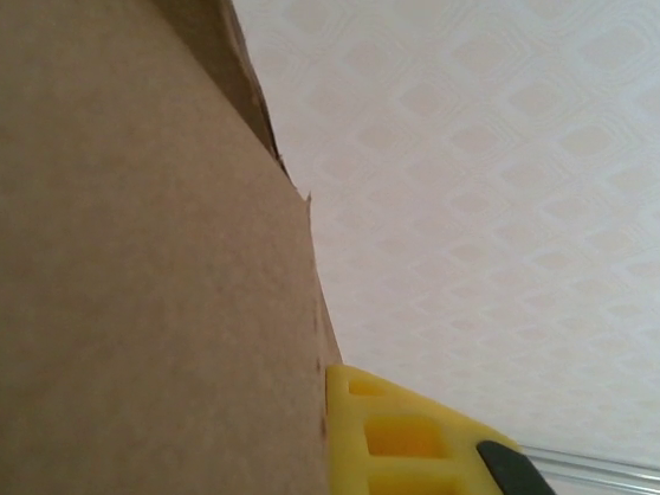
<question>Where along the depth axis is point column 431, row 302, counting from the camera (cm)? Round it.</question>
<answer>50 centimeters.</answer>
<question>Depth-wise, point column 451, row 397 or point column 542, row 135: which comes first?</question>
<answer>Point column 542, row 135.</answer>
<question>Estimate the distance between the camera and point column 532, row 226. Use cm. Round it.</question>
<answer>38 centimeters.</answer>
<question>From the camera, how far is point column 523, row 5 (cm)? Round it.</question>
<answer>26 centimeters.</answer>
<question>Between point column 451, row 397 and point column 542, row 135, how far is it (cm)? Round it.</question>
<answer>47 centimeters.</answer>
<question>Next: point column 479, row 165 or point column 562, row 34, which is closer to the camera?</question>
<answer>Point column 562, row 34.</answer>
